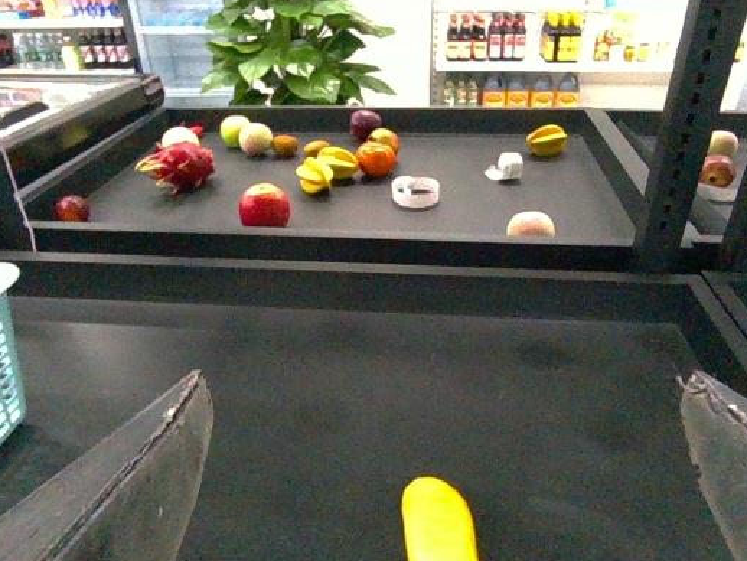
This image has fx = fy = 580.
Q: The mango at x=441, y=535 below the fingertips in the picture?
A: yes
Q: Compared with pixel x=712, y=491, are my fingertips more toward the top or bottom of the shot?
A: top
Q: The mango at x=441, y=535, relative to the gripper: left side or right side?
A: right
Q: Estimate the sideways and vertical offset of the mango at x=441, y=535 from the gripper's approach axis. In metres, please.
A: 0.038 m to the right; 0.381 m down
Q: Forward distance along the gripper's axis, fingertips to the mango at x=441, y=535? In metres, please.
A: approx. 0.227 m
